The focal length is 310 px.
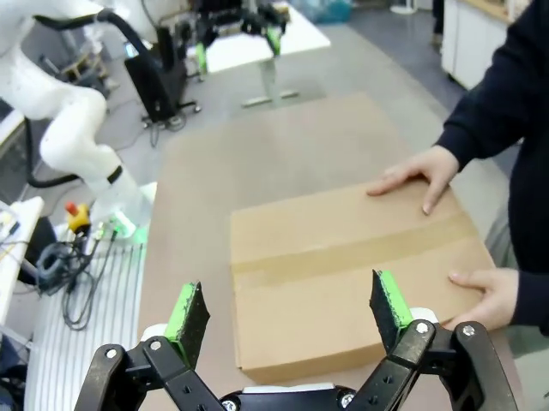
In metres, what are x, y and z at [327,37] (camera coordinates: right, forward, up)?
(0.623, 3.253, 2.057)

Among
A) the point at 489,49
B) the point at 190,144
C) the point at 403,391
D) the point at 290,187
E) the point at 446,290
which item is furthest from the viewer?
the point at 489,49

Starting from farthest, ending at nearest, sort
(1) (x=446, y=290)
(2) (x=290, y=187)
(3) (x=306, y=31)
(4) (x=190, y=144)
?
(3) (x=306, y=31) > (4) (x=190, y=144) > (2) (x=290, y=187) > (1) (x=446, y=290)

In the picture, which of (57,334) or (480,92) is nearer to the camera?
(480,92)

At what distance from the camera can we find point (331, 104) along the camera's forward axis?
0.823 meters

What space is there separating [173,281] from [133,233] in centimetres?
33.7

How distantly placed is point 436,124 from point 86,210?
2.142 metres

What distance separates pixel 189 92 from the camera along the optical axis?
2.945 metres

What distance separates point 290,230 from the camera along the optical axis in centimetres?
43.7

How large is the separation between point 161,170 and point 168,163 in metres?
0.031

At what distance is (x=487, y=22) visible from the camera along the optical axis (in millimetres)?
1485

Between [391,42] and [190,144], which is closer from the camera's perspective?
[190,144]

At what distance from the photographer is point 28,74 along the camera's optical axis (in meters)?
0.449

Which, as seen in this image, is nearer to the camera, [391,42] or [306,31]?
[306,31]

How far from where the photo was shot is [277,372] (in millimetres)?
341

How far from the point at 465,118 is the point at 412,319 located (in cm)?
45.5

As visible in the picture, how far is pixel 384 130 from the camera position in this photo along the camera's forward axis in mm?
709

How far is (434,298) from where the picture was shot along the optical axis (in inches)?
12.96

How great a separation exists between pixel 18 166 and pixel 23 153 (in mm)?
186

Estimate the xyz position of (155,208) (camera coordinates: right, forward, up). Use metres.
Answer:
(-0.267, 0.671, 0.008)

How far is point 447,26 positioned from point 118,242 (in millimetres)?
2754

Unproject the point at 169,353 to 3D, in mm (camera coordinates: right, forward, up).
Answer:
(-35, 93, -47)

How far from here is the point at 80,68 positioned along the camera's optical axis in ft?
10.377
